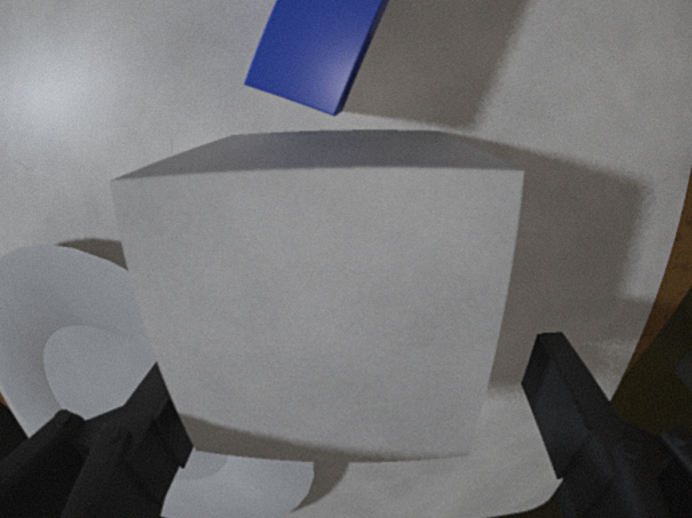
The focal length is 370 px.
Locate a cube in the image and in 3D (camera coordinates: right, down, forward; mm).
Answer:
(323, 289), at (-3, 5, 57)

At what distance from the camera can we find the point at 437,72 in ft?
0.322

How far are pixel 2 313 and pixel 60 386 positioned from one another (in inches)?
2.07

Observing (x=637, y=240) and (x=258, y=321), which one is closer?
(x=258, y=321)

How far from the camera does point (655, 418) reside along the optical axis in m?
1.080

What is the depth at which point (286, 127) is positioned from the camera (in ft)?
0.351

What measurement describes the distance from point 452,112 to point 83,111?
127mm

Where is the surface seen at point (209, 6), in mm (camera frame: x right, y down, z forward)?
(-44, -76, 91)

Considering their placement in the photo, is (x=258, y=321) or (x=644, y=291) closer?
(x=258, y=321)

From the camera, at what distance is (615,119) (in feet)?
0.324

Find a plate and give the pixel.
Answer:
(95, 361)

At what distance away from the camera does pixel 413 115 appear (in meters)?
0.104

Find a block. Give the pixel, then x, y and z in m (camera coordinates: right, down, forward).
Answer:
[330, 10], at (-0.004, -0.051, 0.066)

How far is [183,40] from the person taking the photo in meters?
0.096

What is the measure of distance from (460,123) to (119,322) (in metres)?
0.143

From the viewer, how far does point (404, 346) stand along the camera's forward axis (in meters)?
0.061

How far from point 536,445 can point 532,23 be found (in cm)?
19.6

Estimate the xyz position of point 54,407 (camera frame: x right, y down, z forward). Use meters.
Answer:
(-0.176, 0.091, 0.165)

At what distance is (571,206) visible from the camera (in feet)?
0.370
